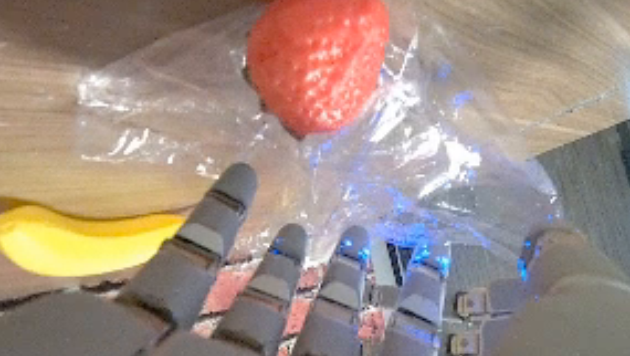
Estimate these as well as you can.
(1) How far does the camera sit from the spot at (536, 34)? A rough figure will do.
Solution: Maybe 10 in.
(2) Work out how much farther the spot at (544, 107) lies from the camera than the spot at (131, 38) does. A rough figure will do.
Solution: About 10 in further away.
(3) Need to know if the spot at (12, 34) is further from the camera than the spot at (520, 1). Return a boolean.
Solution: False
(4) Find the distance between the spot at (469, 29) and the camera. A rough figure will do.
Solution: The spot at (469, 29) sits about 9 in away.
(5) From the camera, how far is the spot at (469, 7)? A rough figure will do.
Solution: Roughly 8 in from the viewpoint.
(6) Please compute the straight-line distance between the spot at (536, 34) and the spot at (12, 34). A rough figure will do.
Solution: Best guess: 9 in.
